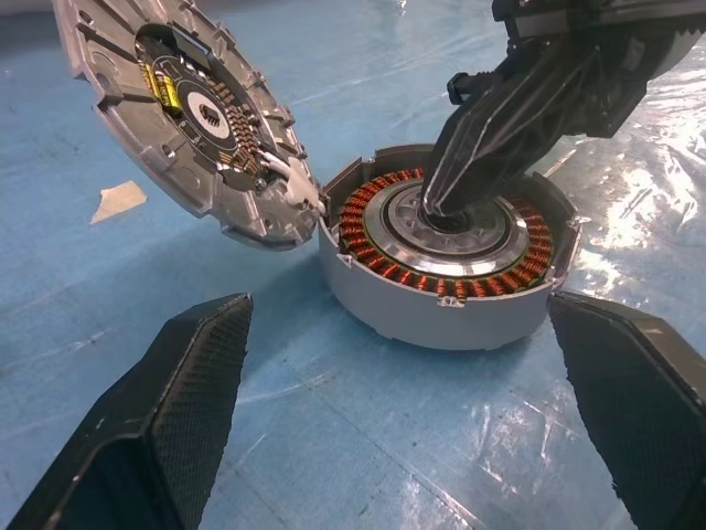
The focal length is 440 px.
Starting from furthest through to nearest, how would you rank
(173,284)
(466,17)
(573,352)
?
(466,17) > (173,284) > (573,352)

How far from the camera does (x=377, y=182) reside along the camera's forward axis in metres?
0.178

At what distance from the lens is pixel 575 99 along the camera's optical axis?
140 millimetres

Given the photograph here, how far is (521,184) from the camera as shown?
176 millimetres

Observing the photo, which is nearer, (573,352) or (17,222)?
(573,352)

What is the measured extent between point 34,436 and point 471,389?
134 millimetres

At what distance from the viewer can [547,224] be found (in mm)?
162

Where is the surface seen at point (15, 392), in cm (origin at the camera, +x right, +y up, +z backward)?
(-11.0, -4.0, -13.8)

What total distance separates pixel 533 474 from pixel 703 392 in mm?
70

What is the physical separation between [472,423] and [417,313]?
1.46 inches

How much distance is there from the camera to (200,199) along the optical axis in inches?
3.88

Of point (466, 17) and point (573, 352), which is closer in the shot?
point (573, 352)

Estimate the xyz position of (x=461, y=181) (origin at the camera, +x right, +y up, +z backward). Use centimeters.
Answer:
(3.4, 2.8, -13.6)

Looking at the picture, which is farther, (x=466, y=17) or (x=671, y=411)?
(x=466, y=17)

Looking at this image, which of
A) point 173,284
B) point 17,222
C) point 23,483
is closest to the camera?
point 23,483

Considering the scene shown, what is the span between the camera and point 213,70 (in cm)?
14.5

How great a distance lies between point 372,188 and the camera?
175 millimetres

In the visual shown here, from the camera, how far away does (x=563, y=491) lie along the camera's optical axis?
0.115m

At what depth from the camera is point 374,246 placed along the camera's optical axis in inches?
5.95

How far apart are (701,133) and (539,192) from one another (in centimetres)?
19.5

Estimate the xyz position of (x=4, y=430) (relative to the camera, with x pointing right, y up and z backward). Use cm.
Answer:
(-10.5, -4.8, -12.9)

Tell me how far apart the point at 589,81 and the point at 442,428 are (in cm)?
12.2

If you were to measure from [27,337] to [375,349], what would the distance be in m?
0.126
